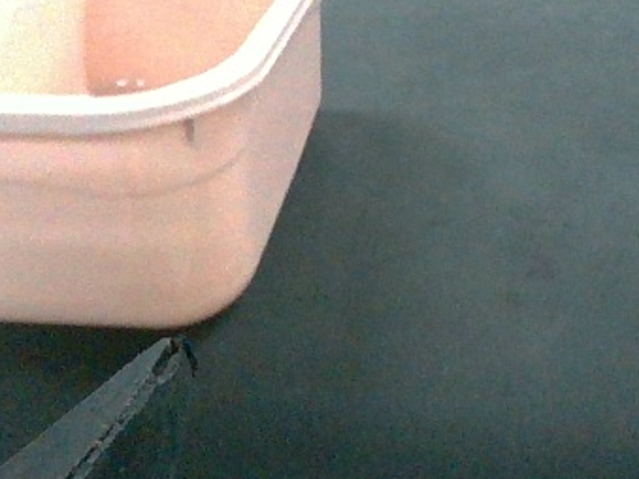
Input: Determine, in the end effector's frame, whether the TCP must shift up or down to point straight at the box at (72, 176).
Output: Down
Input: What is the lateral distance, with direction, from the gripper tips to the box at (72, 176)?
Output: Left: 0.160 metres
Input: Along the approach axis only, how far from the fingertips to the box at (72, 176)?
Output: 0.200 metres
